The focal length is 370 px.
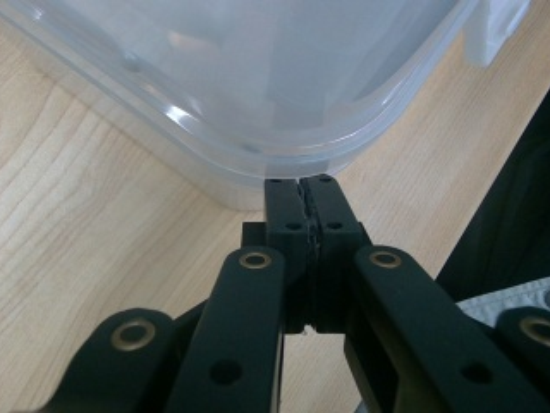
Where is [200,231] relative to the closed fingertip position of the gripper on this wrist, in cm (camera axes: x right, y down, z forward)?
(-4.4, 1.8, 9.5)

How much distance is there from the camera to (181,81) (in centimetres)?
21.3

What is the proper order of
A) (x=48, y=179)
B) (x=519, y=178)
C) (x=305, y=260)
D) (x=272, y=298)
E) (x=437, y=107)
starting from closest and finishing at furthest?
(x=272, y=298), (x=305, y=260), (x=48, y=179), (x=437, y=107), (x=519, y=178)

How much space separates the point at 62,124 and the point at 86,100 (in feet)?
0.061

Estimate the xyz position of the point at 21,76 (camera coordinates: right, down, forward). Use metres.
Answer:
(-0.140, -0.071, 0.202)

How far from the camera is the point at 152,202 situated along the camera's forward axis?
0.662ft

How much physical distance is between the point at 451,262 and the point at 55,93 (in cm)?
29.4

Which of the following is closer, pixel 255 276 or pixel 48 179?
pixel 255 276

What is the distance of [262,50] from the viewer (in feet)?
0.723

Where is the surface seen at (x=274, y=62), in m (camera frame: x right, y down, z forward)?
(-0.001, -0.085, 0.220)

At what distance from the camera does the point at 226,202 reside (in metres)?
0.207

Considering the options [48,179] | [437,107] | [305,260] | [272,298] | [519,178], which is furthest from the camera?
[519,178]

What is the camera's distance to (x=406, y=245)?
21.8 cm

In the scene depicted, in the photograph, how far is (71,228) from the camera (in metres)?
0.195

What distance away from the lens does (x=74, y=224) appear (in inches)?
7.68

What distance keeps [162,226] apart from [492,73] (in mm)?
226

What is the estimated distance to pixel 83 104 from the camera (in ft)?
0.668

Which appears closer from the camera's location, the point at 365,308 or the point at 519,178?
the point at 365,308

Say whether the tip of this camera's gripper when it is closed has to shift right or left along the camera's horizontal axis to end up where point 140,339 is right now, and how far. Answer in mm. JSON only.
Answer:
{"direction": "left", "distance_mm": 25}

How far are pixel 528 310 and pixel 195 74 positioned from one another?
199 mm

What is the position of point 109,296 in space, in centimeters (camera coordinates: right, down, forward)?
(-8.7, 4.7, 19.3)

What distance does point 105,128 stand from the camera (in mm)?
204

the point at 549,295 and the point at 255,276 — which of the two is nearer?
the point at 255,276

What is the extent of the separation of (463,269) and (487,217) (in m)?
0.047

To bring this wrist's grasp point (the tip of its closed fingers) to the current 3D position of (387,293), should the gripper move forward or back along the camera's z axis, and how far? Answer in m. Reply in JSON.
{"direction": "back", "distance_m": 0.041}

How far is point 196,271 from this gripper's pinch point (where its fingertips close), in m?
0.110

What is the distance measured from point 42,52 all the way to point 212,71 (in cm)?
9.3
